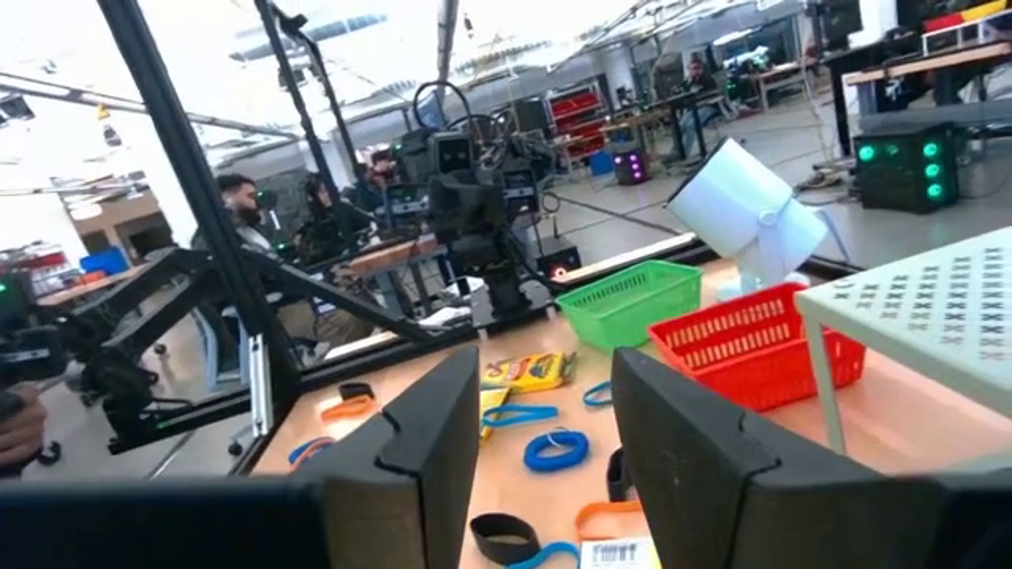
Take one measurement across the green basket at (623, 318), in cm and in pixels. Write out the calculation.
True size: about 15.7 cm
Opposite edges: (574, 330), (699, 280)
Size in the image = sqrt((699 - 574)^2 + (330 - 280)^2) = 135 px
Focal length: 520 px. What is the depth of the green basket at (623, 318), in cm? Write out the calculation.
Distance from the camera = focal length * true size / size in the image = 520 * 15.7 / 135 = 60.5 cm
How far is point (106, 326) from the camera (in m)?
0.782
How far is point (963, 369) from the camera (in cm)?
18.6
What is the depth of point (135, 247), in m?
3.780
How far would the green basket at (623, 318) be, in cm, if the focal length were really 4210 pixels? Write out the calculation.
Distance from the camera = focal length * true size / size in the image = 4210 * 15.7 / 135 = 489.6 cm
